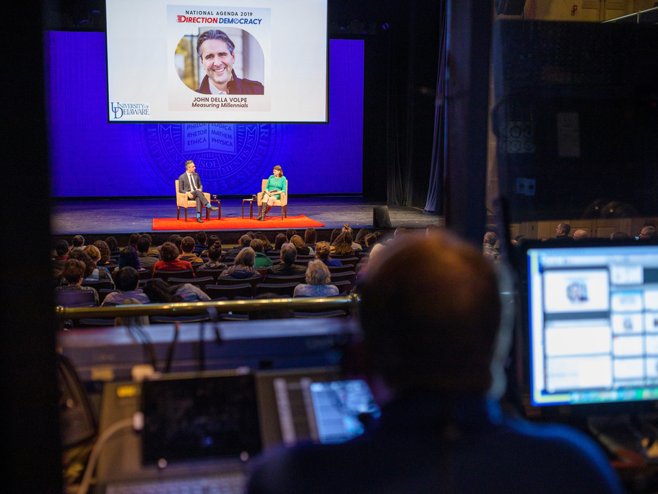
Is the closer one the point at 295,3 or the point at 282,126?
the point at 295,3

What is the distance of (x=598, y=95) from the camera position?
1.85 m

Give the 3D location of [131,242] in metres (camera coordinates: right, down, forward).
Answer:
(-2.06, -0.05, 6.06)

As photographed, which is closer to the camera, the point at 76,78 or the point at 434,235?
the point at 434,235

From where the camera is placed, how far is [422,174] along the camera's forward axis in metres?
12.6

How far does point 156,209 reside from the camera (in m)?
11.4

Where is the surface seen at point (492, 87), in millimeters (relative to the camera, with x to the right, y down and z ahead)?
(536, -520, 1926)

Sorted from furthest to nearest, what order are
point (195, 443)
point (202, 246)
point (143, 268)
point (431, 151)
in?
point (431, 151) → point (202, 246) → point (143, 268) → point (195, 443)

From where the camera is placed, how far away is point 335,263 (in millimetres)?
5058

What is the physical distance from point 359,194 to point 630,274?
43.7 ft

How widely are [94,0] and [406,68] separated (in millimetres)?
6334

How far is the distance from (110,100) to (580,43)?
27.5ft

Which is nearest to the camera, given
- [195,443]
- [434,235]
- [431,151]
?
[434,235]

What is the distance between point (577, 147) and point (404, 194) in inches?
452

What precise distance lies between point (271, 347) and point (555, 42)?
124 cm

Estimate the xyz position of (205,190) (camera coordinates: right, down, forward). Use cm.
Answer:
(-281, -128, 1320)

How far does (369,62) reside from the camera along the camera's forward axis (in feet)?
44.1

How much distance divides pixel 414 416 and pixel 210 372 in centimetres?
55

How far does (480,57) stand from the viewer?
1.56 metres

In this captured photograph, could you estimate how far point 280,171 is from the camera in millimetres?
10020

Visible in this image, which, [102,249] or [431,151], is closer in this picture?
[102,249]

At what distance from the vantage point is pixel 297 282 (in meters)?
4.33

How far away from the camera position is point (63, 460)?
100 cm
